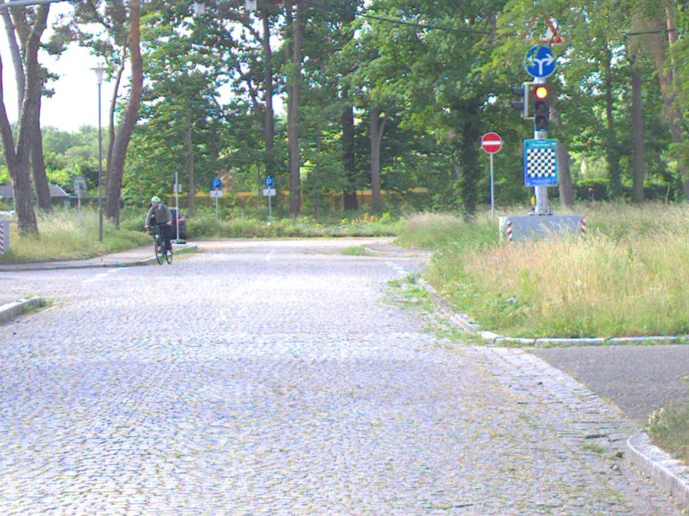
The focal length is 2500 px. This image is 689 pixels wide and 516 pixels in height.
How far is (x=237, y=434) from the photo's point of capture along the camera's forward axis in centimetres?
1587

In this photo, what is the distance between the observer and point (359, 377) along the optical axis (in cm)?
2045

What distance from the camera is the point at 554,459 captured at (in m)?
14.8

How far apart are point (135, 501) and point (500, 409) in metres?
6.13

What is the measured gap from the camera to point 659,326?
26.4 m

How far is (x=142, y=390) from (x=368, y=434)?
12.8 feet

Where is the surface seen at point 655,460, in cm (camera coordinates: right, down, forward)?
(182, 118, 1466)

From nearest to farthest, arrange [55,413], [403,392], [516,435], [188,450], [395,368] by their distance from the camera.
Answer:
[188,450]
[516,435]
[55,413]
[403,392]
[395,368]

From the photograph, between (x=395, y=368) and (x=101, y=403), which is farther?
(x=395, y=368)

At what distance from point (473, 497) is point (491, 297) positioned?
20.6 m

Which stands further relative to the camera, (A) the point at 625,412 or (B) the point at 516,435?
(A) the point at 625,412

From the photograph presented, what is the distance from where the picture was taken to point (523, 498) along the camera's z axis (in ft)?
41.8

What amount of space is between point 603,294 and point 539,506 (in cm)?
1522

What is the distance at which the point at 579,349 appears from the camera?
2481 cm

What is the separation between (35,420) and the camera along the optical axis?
17116 mm

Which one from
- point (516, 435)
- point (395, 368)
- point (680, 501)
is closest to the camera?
point (680, 501)

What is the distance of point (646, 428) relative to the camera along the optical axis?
55.7ft

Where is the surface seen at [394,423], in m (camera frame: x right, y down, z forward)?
(0.33, 1.10, 16.79)

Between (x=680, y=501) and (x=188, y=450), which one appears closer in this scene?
(x=680, y=501)

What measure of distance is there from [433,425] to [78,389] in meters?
4.13

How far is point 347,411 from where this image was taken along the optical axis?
17595 mm

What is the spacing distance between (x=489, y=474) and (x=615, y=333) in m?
12.8

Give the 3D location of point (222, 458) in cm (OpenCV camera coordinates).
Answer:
(-70, 115, 1446)
